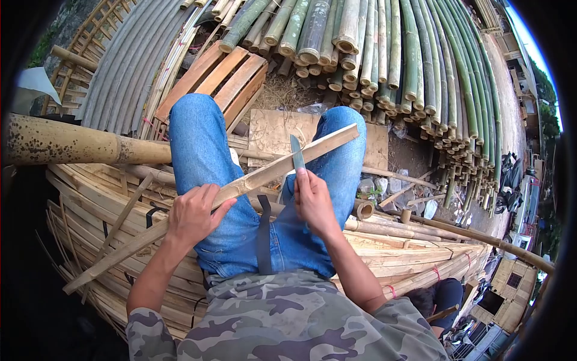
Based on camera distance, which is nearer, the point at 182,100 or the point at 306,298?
the point at 306,298

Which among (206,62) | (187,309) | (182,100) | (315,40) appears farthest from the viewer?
(206,62)

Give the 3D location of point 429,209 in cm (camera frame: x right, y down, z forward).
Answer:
(156.2, 33.9, 154.3)

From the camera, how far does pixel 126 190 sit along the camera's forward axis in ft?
1.547

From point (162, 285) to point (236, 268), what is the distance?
0.155 metres

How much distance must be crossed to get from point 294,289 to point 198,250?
21.2 centimetres

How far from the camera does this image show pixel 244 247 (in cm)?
36.2

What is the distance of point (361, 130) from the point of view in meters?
0.372

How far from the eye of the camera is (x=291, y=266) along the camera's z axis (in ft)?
1.094

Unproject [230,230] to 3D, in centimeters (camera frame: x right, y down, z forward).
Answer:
(-10.9, 10.4, 34.2)

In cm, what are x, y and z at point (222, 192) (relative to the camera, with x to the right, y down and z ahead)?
(-10.9, 2.6, 30.8)

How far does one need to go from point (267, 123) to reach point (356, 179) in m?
0.963

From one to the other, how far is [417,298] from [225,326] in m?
0.646

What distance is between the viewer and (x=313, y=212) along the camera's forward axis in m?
0.296

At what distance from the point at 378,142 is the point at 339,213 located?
4.145 ft

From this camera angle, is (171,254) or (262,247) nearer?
(171,254)

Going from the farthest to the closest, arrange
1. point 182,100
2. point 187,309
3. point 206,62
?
point 206,62 > point 187,309 > point 182,100

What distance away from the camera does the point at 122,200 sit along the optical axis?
0.435m

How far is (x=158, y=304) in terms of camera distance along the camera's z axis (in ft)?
0.765

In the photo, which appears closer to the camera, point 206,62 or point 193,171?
point 193,171

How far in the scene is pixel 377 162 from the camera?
1.393 meters

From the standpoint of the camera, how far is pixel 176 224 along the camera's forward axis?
0.848 ft

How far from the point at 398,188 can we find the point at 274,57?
147.0 cm
